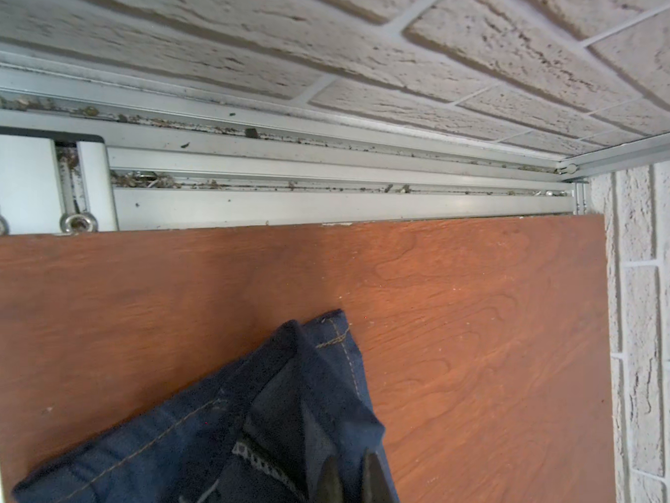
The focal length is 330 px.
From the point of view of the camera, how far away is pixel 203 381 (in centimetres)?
16.1

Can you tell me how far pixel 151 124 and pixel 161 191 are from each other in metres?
0.043

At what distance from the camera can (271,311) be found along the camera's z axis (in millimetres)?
188

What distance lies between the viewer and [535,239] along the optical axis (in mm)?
383

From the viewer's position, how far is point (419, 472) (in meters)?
0.249

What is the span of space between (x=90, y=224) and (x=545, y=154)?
21.10 inches

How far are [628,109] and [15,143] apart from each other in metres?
0.469

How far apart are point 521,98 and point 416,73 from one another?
11.7 centimetres

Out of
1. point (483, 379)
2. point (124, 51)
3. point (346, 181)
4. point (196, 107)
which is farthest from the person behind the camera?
point (483, 379)

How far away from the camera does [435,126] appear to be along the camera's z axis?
0.321 m

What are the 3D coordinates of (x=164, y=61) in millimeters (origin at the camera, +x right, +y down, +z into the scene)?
(-86, -89, 182)

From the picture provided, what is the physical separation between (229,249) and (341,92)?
12.9 centimetres

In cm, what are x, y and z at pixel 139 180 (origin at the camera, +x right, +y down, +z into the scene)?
(-9.9, -3.3, 17.9)

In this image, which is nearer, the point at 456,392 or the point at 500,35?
the point at 500,35

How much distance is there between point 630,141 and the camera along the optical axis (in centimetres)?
46.0

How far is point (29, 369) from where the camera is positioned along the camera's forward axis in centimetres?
13.2

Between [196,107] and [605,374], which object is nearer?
[196,107]

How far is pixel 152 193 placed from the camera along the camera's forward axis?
0.585 ft

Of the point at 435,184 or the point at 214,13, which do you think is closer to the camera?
the point at 214,13

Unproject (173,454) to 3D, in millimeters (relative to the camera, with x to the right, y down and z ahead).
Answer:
(-70, 83, 143)

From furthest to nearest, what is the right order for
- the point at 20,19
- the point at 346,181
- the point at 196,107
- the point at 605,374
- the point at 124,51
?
1. the point at 605,374
2. the point at 346,181
3. the point at 196,107
4. the point at 124,51
5. the point at 20,19

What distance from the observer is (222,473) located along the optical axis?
14.8 centimetres

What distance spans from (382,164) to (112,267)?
213 mm
